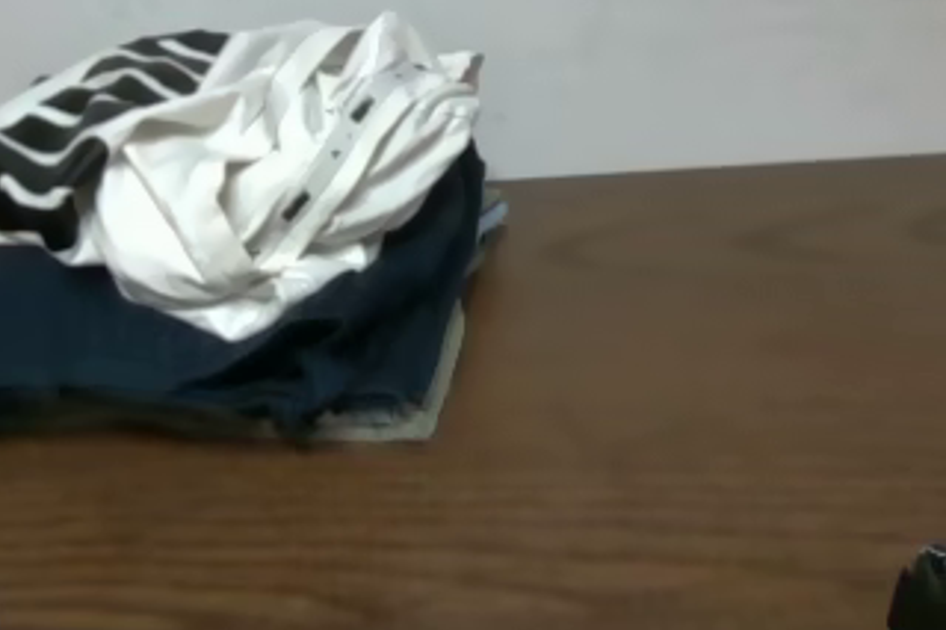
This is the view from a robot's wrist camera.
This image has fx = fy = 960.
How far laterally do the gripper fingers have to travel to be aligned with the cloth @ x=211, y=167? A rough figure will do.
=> left 9 cm
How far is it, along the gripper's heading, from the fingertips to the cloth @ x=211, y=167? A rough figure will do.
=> 29 cm
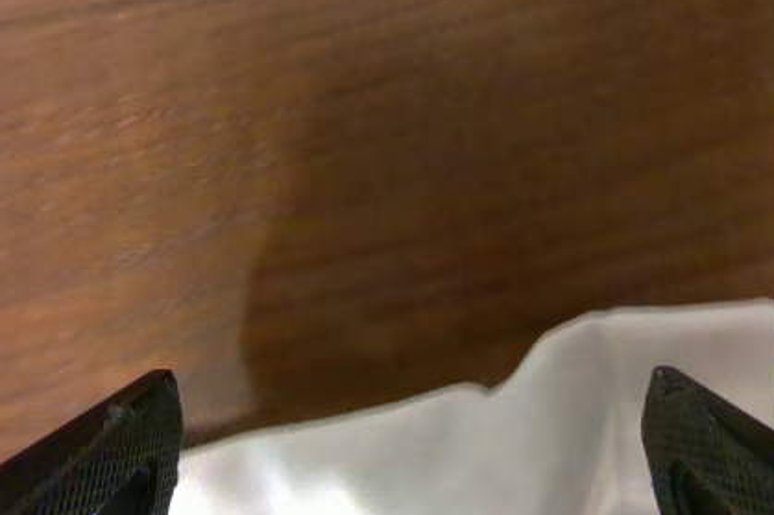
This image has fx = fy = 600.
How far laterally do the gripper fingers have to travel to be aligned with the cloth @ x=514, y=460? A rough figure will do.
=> right 2 cm
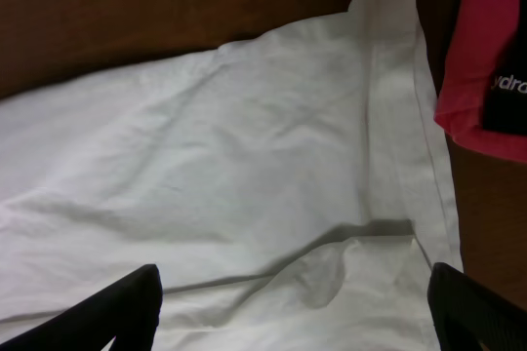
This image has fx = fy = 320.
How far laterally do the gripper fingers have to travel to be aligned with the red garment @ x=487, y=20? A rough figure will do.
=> right 12 cm
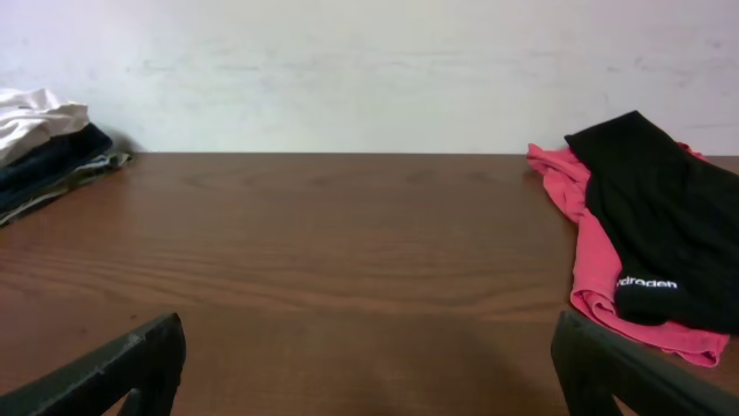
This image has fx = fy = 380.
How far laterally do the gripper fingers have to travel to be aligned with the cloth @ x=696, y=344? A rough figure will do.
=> right 24 cm
